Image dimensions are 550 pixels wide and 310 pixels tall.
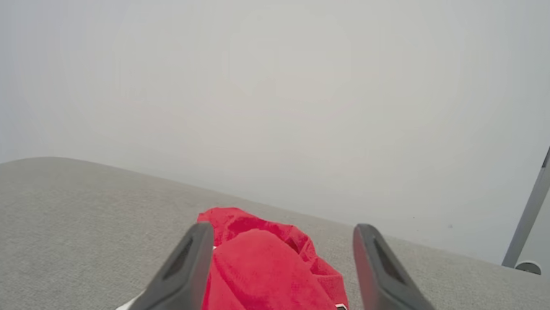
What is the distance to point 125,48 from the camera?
0.727 metres

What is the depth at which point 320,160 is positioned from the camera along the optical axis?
654 mm

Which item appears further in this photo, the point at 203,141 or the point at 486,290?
the point at 203,141

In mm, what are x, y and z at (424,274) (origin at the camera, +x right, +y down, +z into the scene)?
(164, 131, 381)

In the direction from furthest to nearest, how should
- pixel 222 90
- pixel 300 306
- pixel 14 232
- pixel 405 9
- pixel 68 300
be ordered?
pixel 222 90 → pixel 405 9 → pixel 14 232 → pixel 68 300 → pixel 300 306

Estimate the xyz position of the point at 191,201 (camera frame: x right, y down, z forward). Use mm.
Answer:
(-116, 66, 493)

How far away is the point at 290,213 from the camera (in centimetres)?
49.7

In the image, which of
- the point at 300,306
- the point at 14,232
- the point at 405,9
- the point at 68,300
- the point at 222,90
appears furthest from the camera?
the point at 222,90

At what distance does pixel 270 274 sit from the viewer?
0.240 metres

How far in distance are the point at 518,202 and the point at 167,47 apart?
67.6 centimetres

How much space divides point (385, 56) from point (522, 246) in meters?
0.398

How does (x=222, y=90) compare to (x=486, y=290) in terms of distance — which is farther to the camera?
(x=222, y=90)

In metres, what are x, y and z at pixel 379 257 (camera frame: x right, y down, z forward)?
(0.027, 0.026, 0.090)

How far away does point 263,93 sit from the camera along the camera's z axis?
0.654 meters

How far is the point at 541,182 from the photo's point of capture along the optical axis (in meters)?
0.550

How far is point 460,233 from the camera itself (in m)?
0.610

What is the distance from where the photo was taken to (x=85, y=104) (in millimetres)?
802

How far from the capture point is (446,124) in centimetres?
56.5

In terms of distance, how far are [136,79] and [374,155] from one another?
49.7 centimetres

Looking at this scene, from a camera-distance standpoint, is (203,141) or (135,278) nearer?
(135,278)

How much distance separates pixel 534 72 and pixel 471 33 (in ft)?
0.343

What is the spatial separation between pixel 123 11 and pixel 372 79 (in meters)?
0.496

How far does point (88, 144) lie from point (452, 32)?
0.778 m
